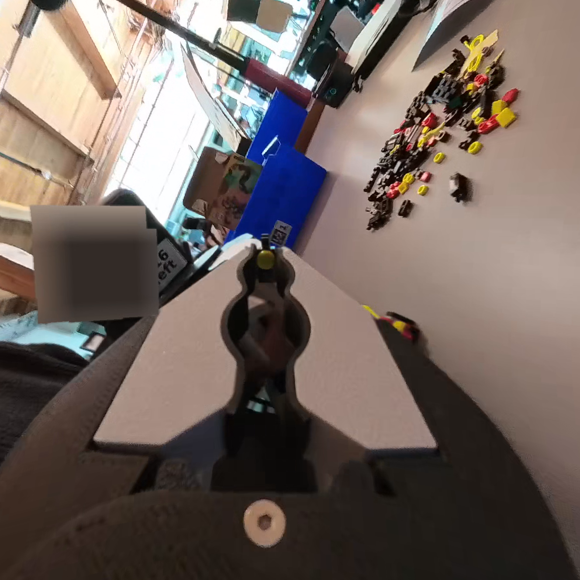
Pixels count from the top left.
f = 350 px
Compute the depth of the yellow stud at (265, 259) in camera coordinates. Roughly is fine.
14 centimetres

Taking depth into account, what's the distance between the point at (564, 142) and the yellow stud at (265, 259)? Roughly is fine.
16 centimetres

I'd like the distance from the camera to the point at (564, 142). Roughly is fine.
18 centimetres

camera to the point at (245, 457) distance pls
Roughly is fine.
26 centimetres

Along the optical axis, what's the offset from the point at (281, 525) to the point at (256, 197)? Roughly is fine.
52 centimetres

